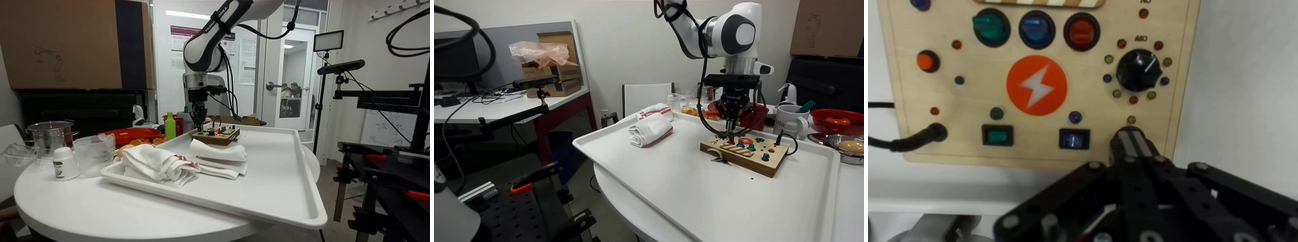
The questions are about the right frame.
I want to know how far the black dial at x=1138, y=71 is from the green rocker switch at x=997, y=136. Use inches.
My estimate is 4.0 inches.
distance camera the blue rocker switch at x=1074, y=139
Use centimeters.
Approximately 16.7 centimeters.
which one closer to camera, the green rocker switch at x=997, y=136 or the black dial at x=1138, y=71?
the black dial
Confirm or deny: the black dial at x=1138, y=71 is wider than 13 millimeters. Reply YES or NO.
YES
